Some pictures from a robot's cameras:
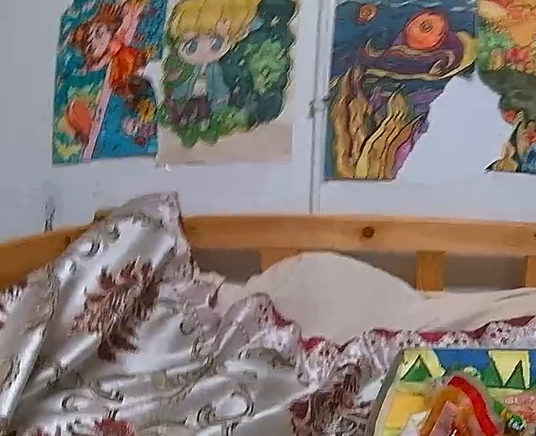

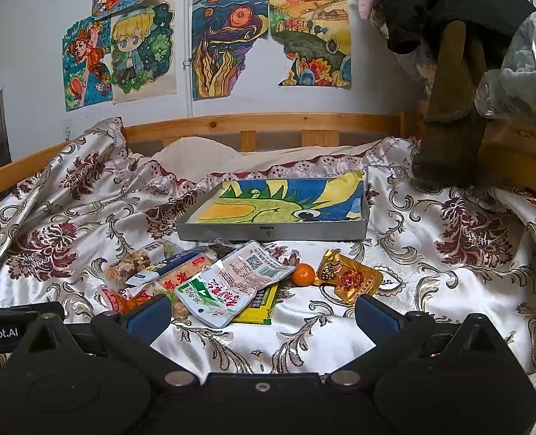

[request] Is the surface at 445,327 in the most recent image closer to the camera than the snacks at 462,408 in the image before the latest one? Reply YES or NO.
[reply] YES
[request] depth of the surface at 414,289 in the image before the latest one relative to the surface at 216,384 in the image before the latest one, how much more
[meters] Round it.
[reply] 0.26 meters
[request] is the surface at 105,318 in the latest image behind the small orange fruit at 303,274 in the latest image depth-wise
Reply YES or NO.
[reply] NO
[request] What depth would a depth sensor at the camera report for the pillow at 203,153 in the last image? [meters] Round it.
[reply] 0.79 meters
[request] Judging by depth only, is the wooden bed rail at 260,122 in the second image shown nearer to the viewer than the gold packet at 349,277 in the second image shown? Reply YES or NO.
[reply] NO
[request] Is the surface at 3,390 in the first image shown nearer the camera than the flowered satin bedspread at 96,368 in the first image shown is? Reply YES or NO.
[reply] YES
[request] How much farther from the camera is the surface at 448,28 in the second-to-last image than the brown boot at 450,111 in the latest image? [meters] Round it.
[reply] 0.40 meters
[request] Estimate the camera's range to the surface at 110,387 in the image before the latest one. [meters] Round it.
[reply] 0.46 meters
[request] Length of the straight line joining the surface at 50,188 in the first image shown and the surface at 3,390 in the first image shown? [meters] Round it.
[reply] 0.71 meters
